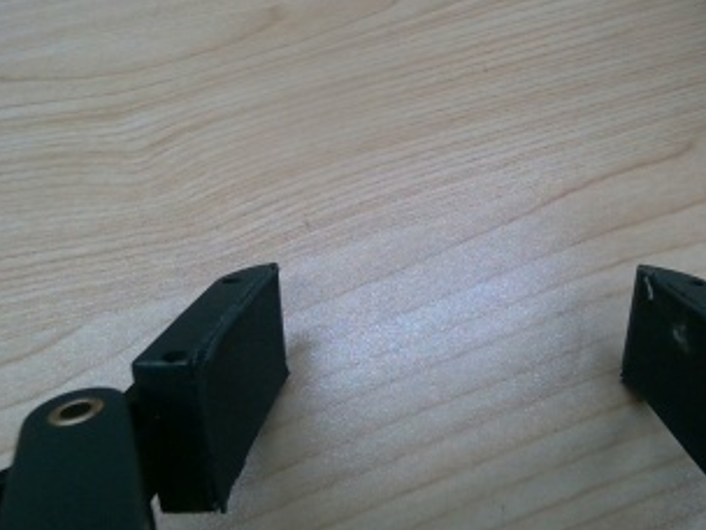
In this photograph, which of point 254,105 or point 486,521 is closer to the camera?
point 486,521

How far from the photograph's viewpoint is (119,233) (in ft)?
0.421

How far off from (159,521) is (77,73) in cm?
13.3

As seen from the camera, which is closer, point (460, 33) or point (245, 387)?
point (245, 387)

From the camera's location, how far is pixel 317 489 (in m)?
0.095

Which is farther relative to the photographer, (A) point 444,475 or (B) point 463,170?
(B) point 463,170

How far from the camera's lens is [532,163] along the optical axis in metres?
0.128

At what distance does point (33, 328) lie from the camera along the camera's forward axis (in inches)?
4.63

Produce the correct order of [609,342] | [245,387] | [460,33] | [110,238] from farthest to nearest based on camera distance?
[460,33], [110,238], [609,342], [245,387]

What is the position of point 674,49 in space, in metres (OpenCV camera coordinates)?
(0.099, -0.066, 0.145)

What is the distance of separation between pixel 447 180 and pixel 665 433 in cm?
7.5

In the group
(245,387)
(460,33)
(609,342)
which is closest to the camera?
(245,387)

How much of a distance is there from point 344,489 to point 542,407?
42mm

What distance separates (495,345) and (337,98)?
0.273 ft

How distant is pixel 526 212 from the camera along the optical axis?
0.121 meters

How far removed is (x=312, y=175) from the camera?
0.132m

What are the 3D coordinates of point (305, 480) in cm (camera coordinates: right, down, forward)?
(-0.9, 4.1, 9.6)

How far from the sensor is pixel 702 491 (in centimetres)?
8.7

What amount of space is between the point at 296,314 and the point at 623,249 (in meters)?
0.078

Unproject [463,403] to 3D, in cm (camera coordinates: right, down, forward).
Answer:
(2.2, 2.8, 10.0)

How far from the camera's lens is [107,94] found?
153mm

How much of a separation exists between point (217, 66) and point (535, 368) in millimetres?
125

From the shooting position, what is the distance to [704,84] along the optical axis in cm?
13.7
